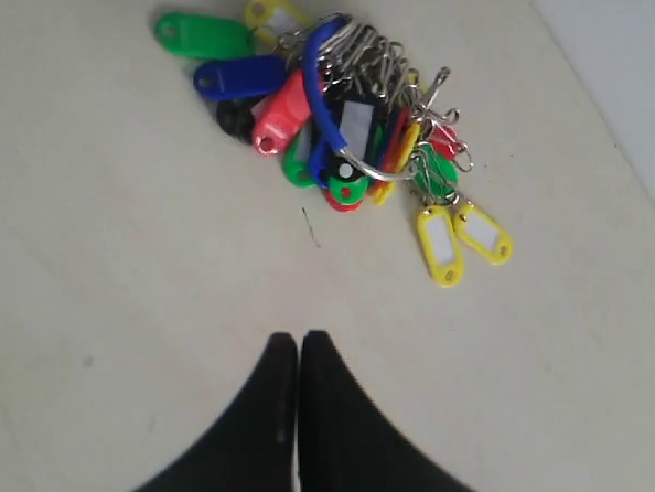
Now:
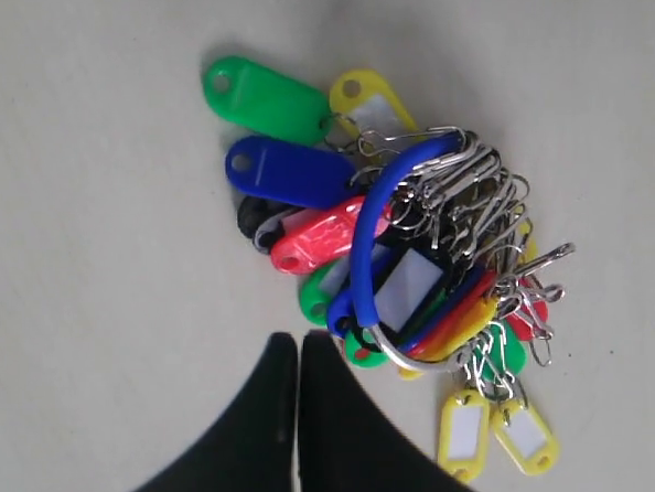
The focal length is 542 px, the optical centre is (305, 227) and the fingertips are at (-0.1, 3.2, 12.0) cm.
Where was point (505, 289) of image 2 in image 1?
[419, 114]
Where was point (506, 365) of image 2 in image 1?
[445, 176]
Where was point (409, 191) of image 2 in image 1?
[327, 63]
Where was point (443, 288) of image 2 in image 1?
[379, 123]
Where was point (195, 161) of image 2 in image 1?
[172, 92]
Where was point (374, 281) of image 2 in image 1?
[334, 121]
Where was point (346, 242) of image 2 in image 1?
[301, 112]
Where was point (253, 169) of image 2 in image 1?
[215, 82]
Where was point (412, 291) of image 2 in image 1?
[359, 129]
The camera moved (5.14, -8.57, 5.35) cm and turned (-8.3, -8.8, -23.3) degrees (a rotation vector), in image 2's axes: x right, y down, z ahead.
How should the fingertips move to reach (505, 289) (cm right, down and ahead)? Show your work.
Same point in image 1: (419, 114)
Lens distortion: small
With the camera's turn undone = (419, 114) rotated by (8.3, 8.8, 23.3) degrees = (569, 101)
Disparity in y = 101 - 289 = -188 px
Pixels from centre = 101 - 227 = -126 px
Depth = (focal length · move down - pixels from centre · move ahead) / disparity = (542 · (-8.57) - (-126) · 5.35) / (-188) = (-4644.94 - (-674.1)) / (-188) = -3970.84 / (-188) = 21.1 cm
Right of the camera = (x - centre x) · depth / focal length = (505 - 305) · 21.1 / 542 = 7.8 cm
Down from the camera = (y - centre y) · depth / focal length = (289 - 227) · 21.1 / 542 = 2.4 cm
Offset = (right, down, depth) - fingertips = (7.8, 2.4, 21.1) - (-0.1, 3.2, 12.0) = (7.9, -0.8, 9.1) cm
Would the fingertips close on that exact spot? no
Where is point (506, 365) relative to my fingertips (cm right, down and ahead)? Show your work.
Same point in image 1: (445, 176)
Lens distortion: small
With the camera's turn undone = (445, 176) rotated by (8.3, 8.8, 23.3) degrees = (565, 174)
Disparity in y = 174 - 365 = -191 px
Pixels from centre = 174 - 227 = -53 px
Depth = (focal length · move down - pixels from centre · move ahead) / disparity = (542 · (-8.57) - (-53) · 5.35) / (-191) = (-4644.94 - (-283.55)) / (-191) = -4361.39 / (-191) = 22.8 cm
Right of the camera = (x - centre x) · depth / focal length = (506 - 305) · 22.8 / 542 = 8.5 cm
Down from the camera = (y - centre y) · depth / focal length = (365 - 227) · 22.8 / 542 = 5.8 cm
Offset = (right, down, depth) - fingertips = (8.5, 5.8, 22.8) - (-0.1, 3.2, 12.0) = (8.6, 2.6, 10.8) cm
Would the fingertips close on that exact spot? no
